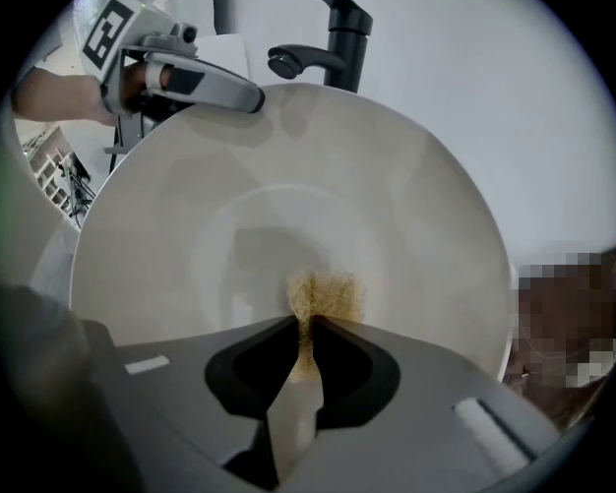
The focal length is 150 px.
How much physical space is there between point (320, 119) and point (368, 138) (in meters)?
0.050

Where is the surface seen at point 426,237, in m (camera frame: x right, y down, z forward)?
(0.112, -0.008, 0.119)

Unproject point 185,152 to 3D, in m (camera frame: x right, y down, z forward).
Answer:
(-0.119, -0.092, 0.106)

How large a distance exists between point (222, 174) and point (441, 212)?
204 millimetres

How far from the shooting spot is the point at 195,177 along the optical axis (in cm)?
11.5

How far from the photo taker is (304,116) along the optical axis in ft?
0.386

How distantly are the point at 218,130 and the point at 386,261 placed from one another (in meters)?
0.207

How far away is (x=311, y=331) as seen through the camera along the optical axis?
0.348 feet

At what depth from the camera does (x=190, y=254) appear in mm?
117

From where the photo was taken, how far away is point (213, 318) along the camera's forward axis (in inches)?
4.58

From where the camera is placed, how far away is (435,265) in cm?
12.0

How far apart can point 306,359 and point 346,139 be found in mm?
203

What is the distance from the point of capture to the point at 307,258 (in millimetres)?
128

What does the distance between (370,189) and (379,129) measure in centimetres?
5.7

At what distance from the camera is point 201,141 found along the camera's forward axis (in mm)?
108

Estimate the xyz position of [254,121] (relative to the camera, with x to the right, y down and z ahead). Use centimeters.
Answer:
(-5.3, -12.3, 11.6)

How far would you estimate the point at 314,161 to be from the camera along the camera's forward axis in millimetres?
133

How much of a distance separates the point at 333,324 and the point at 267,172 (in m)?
0.138
